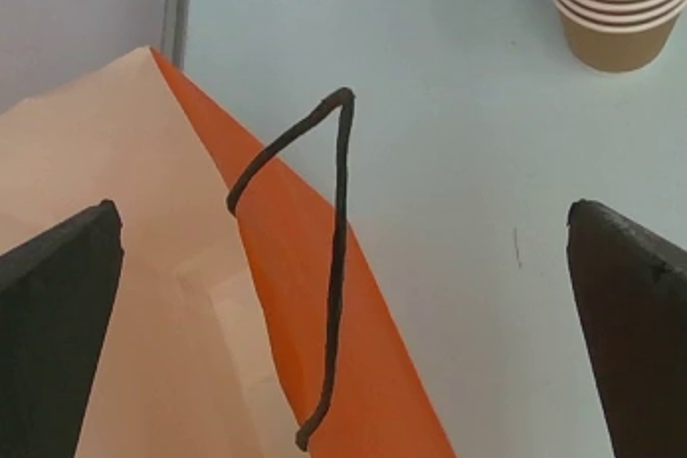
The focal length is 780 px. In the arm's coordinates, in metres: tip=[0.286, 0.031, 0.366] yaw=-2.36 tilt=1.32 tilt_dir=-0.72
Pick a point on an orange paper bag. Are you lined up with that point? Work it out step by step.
Orange paper bag: at (392, 439)
Going straight down, the gripper lands at: (511, 391)
Error right in the picture ≈ -0.038 m
Error up in the picture ≈ -0.031 m
Picture right, in the arm's axes = (cos(yaw), sin(yaw)) = (cos(-2.36), sin(-2.36)) = (-0.710, -0.704)
Picture up, in the arm's axes = (-sin(yaw), cos(yaw)) = (0.704, -0.710)
Move = error right × picture right + error up × picture up = -0.038 × (-0.710, -0.704) + (-0.031) × (0.704, -0.710) = (0.005, 0.049) m
Goal = tip + move = (0.286, 0.031) + (0.005, 0.049) = (0.291, 0.080) m
Length of the move = √(0.005² + 0.049²) = 0.049 m
Lined up (within 0.02 m)? 0.049 ≥ 0.02, so no
